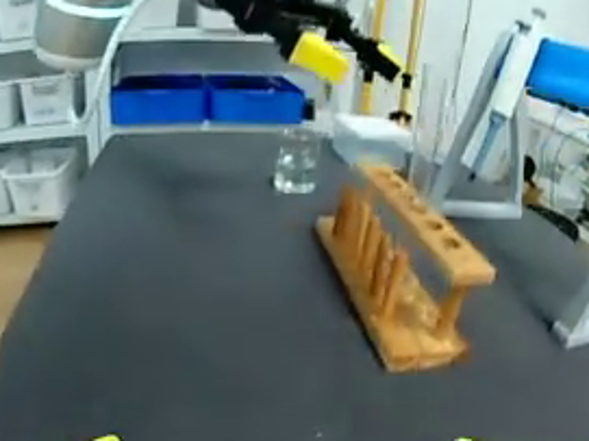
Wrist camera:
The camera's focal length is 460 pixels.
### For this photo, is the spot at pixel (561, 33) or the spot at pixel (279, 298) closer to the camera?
the spot at pixel (279, 298)

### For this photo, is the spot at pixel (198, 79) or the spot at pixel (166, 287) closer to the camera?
the spot at pixel (166, 287)

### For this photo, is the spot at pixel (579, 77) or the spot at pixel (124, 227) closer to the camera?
the spot at pixel (579, 77)

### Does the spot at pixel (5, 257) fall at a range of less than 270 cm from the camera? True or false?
true

